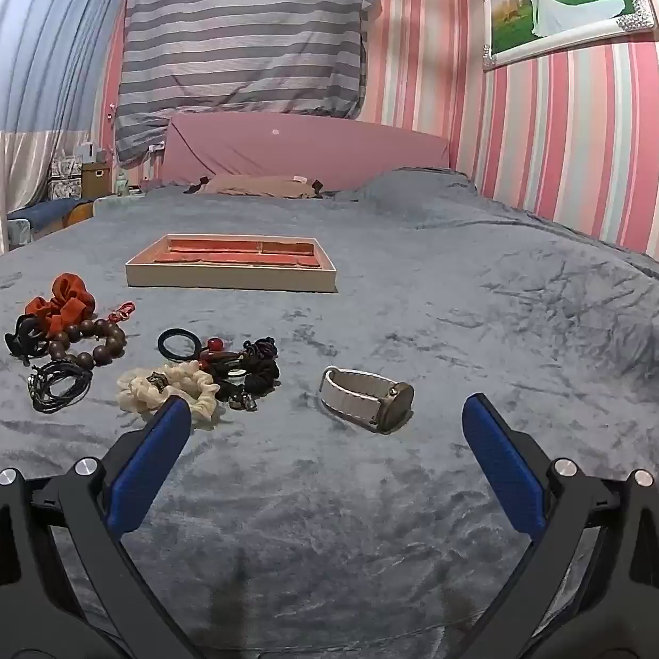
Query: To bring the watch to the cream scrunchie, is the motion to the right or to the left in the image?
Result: left
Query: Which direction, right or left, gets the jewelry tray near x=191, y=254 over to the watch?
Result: right
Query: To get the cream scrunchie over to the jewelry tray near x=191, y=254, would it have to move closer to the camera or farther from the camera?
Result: farther
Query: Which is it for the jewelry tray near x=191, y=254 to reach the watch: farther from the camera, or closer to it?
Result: closer
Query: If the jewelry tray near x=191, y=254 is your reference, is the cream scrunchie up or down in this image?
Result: down
